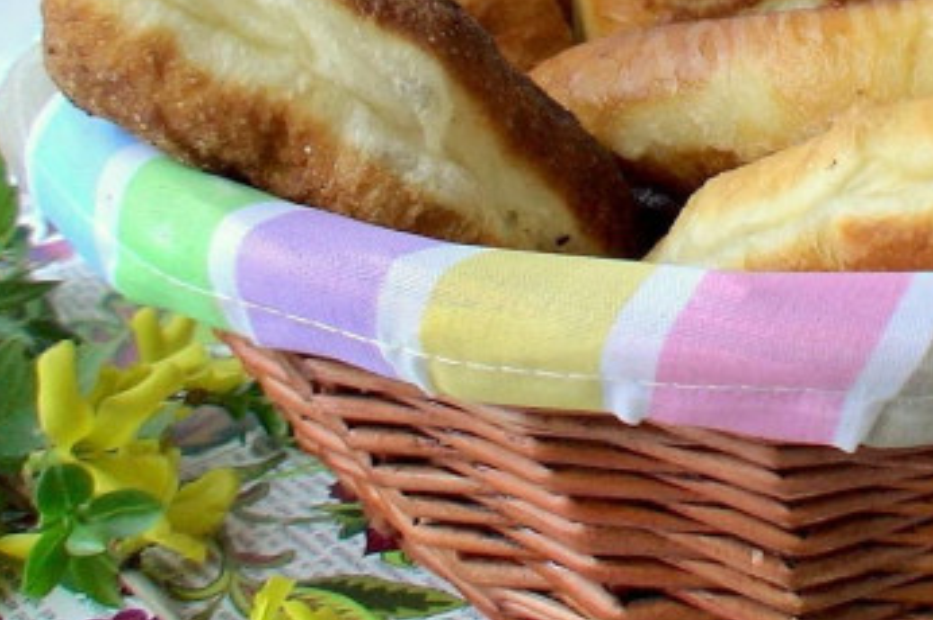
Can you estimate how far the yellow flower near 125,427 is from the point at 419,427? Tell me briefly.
Roughly 84 mm in a straight line.
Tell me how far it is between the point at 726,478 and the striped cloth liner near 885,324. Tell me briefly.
I get 43 mm.
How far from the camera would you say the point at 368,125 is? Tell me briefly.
402 mm from the camera.
